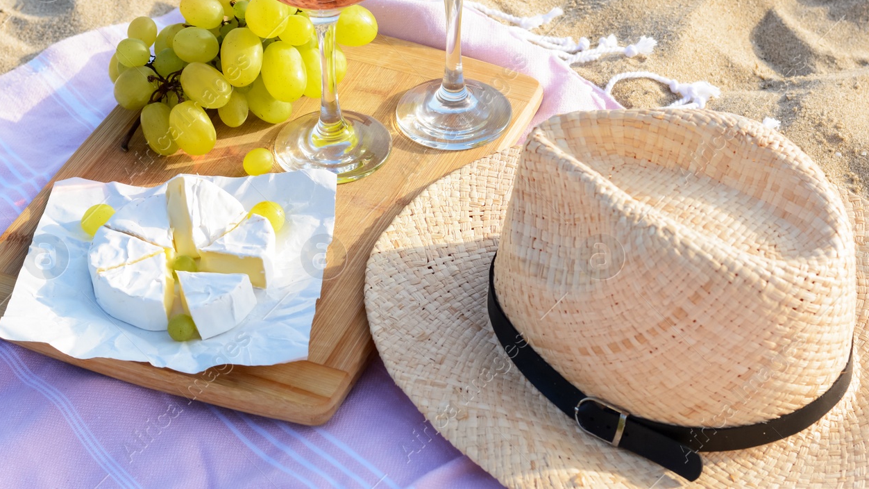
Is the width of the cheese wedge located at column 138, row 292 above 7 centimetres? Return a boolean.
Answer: False
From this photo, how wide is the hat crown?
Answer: Approx. 16.9 centimetres
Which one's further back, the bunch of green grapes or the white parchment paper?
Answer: The bunch of green grapes
